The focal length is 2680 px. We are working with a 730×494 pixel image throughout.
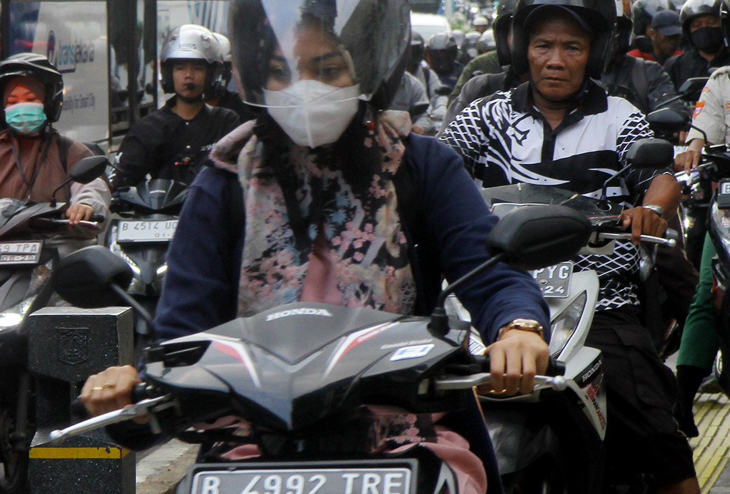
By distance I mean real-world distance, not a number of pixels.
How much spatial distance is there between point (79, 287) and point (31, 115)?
7498 mm

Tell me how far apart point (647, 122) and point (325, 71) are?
3429mm

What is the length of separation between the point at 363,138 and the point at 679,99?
29.1ft

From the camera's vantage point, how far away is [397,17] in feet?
16.5

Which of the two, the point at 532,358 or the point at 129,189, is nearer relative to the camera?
the point at 532,358

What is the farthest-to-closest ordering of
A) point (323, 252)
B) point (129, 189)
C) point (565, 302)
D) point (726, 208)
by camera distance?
point (129, 189) → point (726, 208) → point (565, 302) → point (323, 252)

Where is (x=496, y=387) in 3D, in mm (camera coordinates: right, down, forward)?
(214, 229, 4359)

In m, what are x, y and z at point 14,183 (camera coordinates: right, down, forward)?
(-1.59, -0.29, 12.18)

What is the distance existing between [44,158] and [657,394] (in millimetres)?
5681

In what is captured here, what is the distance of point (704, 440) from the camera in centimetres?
1273

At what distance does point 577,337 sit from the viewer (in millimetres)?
6571

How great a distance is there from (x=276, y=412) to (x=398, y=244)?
1089mm

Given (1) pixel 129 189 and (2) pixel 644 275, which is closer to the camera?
(2) pixel 644 275

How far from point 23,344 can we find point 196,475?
727 centimetres

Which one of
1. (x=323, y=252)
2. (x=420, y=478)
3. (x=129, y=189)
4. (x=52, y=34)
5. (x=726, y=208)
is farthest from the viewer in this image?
(x=52, y=34)

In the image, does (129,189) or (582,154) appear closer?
(582,154)

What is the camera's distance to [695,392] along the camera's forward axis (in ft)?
40.9

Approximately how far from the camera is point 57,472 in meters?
8.15

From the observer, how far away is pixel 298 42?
4.80m

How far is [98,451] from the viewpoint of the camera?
26.5 feet

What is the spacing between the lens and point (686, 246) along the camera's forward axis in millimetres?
14173

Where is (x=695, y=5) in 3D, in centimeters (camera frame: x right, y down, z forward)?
(261, -190, 2112)

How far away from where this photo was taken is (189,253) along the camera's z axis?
5066mm
